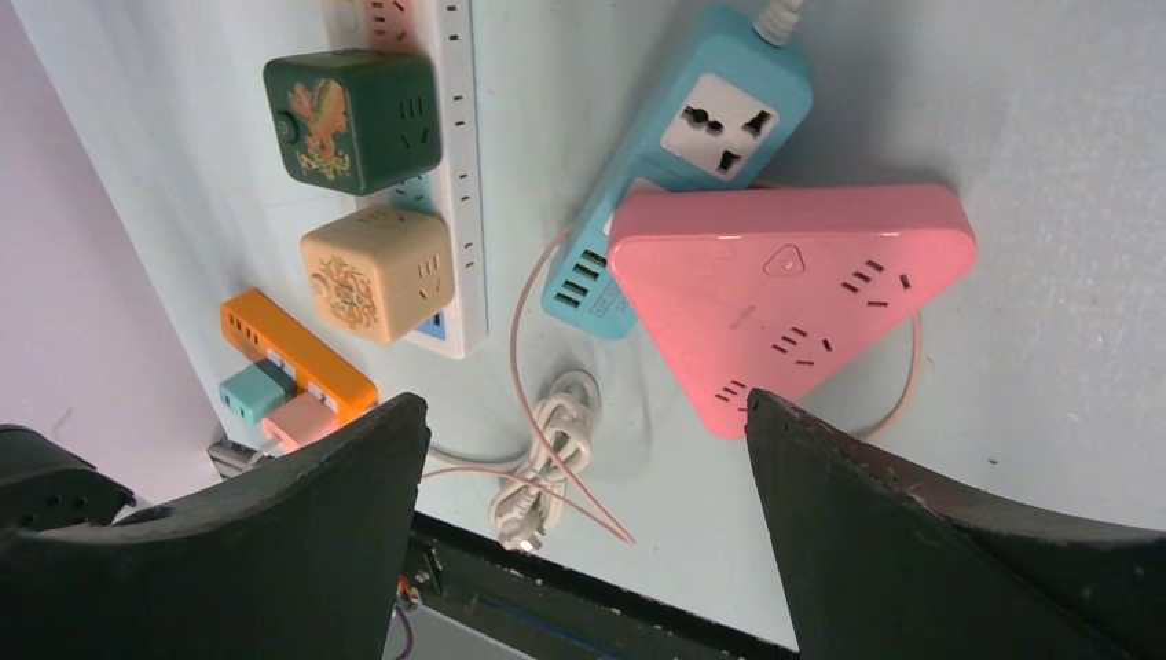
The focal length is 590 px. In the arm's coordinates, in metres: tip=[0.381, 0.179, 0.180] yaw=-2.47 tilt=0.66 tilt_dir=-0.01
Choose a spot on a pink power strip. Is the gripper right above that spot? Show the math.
Pink power strip: at (770, 278)
Where the gripper would land: (727, 265)
Offset right in the picture: about 0.015 m
Offset up in the picture: about -0.005 m
Picture right, in the arm's axes = (cos(yaw), sin(yaw)) = (cos(-2.47), sin(-2.47)) = (-0.783, -0.622)
Picture up, in the arm's axes = (-sin(yaw), cos(yaw)) = (0.622, -0.783)
Move = offset right * picture right + offset up * picture up = 0.015 * (-0.783, -0.622) + (-0.005) * (0.622, -0.783) = (-0.015, -0.005) m
Target = tip + move = (0.381, 0.179) + (-0.015, -0.005) = (0.366, 0.174) m
Length of the move = sqrt((-0.015)^2 + (-0.005)^2) = 0.016 m
Lined up (within 0.02 m)? 0.016 < 0.02, so yes
